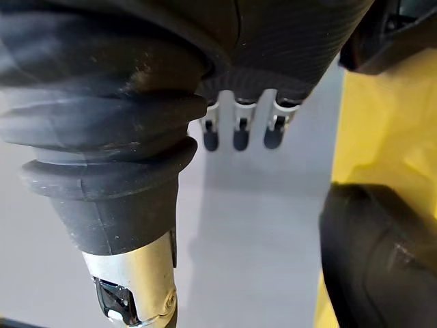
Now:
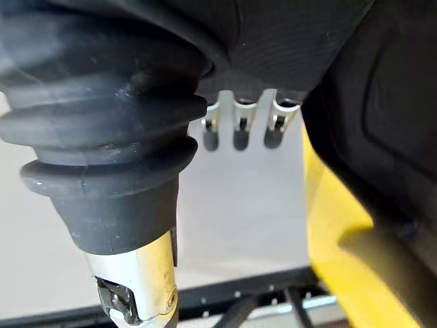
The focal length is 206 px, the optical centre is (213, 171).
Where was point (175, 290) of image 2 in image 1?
on the gripper
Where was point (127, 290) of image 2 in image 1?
moved
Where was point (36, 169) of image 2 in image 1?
on the gripper
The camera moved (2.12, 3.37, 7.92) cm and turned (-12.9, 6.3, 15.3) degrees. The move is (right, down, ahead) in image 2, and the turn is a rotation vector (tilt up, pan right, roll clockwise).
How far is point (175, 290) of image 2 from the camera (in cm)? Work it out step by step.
In image 1: it moves with the camera, so can't triangulate
Estimated depth: about 10.2 cm
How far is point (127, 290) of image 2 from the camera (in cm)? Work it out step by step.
In image 1: it moved, so can't triangulate
Estimated depth: about 8.5 cm
